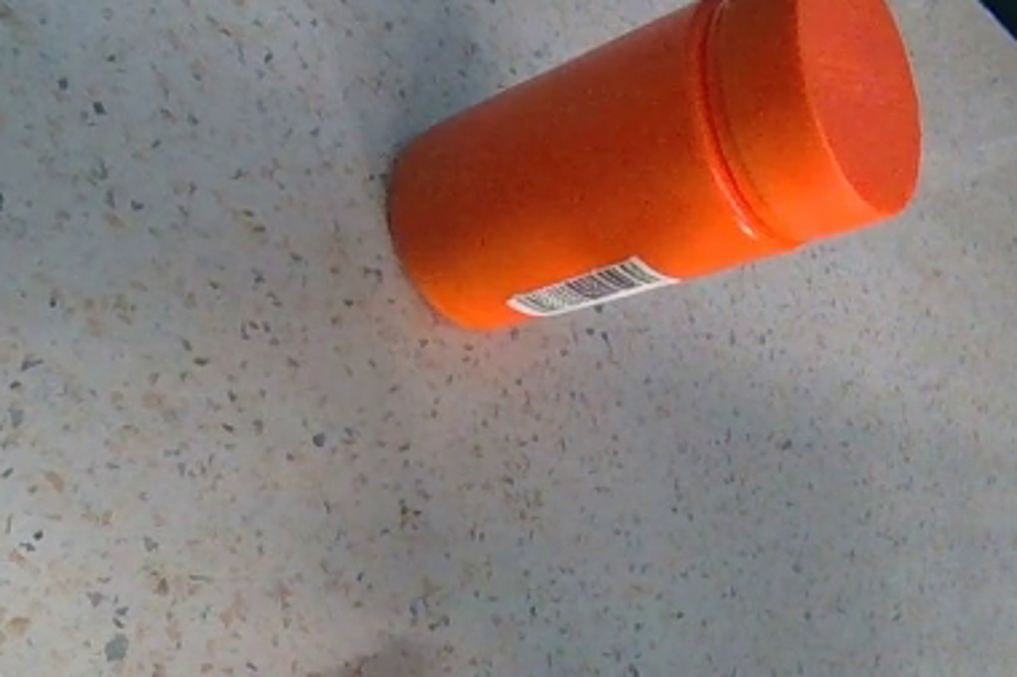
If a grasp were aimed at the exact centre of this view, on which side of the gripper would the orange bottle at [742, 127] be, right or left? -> Right.
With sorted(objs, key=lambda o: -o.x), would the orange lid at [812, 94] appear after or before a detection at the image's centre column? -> Before.
